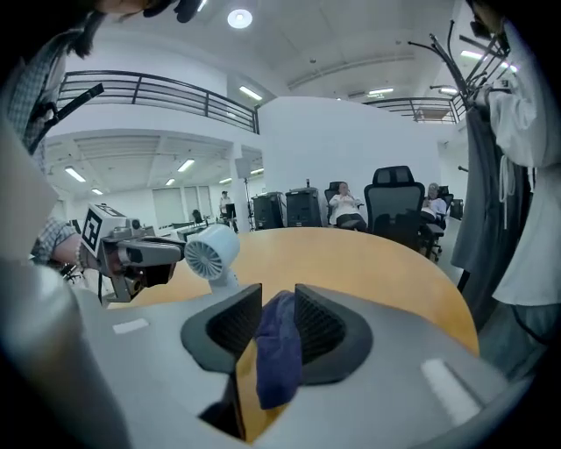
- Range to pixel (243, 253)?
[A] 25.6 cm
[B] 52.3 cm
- B
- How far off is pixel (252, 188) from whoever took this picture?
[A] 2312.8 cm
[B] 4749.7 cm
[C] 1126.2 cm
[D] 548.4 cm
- D
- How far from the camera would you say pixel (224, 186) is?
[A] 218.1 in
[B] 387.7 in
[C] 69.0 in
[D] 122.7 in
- A
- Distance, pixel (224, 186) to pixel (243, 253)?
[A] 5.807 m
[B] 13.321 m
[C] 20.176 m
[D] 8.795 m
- A
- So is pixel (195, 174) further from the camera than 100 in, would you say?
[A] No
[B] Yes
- B
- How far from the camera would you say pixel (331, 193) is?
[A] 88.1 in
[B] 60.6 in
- A
